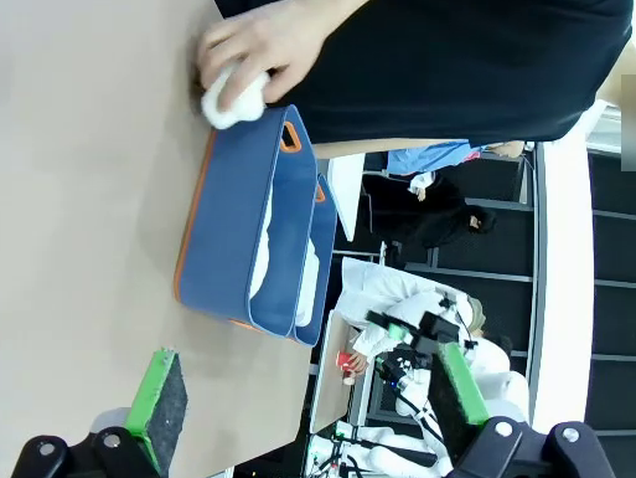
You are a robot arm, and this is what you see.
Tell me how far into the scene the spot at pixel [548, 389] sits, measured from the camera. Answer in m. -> 3.71
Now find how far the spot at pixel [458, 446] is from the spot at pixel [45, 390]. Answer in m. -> 0.32
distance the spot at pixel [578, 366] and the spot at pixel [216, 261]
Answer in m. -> 4.28
